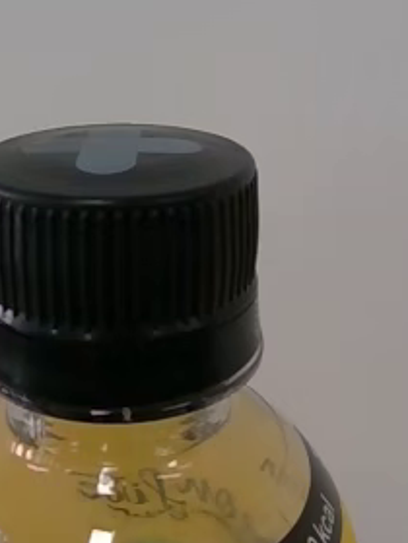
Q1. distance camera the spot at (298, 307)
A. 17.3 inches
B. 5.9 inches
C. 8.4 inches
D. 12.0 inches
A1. C.

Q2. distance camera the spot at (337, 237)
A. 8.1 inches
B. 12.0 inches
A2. A.

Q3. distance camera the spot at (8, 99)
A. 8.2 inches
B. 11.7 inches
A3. A.

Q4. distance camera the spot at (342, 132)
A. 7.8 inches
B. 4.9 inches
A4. A.

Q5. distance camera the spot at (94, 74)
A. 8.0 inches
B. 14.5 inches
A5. A.

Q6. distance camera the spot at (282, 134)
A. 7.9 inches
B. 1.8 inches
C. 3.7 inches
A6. A.

